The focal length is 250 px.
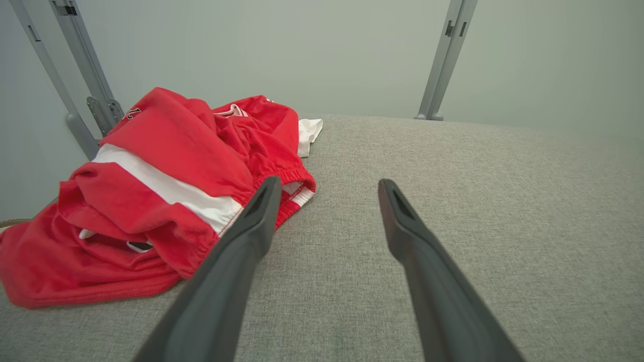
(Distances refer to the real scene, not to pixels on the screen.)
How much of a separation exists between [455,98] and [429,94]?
86 mm

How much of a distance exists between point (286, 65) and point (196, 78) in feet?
0.86

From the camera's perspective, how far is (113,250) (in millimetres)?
184

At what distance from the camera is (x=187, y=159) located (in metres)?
0.18

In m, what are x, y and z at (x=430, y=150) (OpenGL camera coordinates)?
(0.151, 0.033, -0.335)

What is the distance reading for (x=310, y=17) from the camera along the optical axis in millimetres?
595

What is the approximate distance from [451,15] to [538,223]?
0.57 m

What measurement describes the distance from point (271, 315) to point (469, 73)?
781mm

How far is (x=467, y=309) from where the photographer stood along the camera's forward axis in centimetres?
5.6

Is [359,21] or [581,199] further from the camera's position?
[359,21]

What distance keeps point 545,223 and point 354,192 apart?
0.632ft

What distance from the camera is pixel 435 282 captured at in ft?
0.21

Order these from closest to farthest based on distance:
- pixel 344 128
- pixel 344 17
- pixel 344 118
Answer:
pixel 344 128 → pixel 344 118 → pixel 344 17

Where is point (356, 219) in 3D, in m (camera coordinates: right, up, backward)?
(0.034, -0.044, -0.234)

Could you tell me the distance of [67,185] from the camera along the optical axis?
19.4cm

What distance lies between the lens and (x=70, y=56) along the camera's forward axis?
2.031ft

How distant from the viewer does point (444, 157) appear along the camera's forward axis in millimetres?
323

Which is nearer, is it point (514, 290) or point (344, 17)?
point (514, 290)

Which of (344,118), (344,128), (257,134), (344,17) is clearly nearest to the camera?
(257,134)

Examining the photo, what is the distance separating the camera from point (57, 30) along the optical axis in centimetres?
57.1

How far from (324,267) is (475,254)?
132 mm

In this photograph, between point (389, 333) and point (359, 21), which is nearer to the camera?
point (389, 333)

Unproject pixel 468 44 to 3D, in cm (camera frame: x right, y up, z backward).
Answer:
(38.9, 34.3, -63.3)
